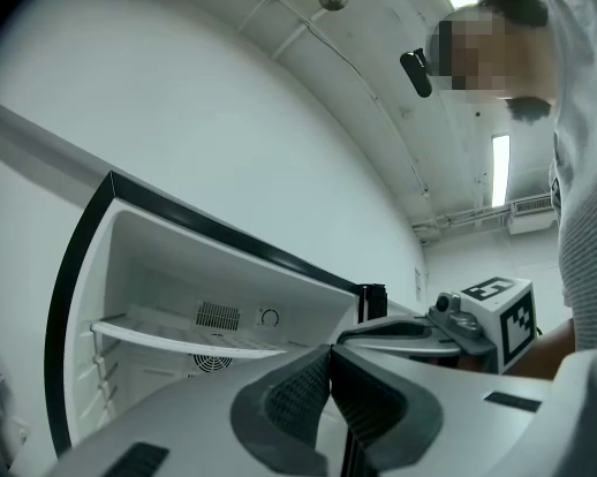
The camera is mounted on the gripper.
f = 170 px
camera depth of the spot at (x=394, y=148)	6.0ft
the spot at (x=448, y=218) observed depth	7.2ft
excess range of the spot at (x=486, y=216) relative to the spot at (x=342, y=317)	5.9ft
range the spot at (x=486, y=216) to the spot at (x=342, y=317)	12.5ft
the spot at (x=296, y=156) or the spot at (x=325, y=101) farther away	the spot at (x=325, y=101)
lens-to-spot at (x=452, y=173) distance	6.3ft
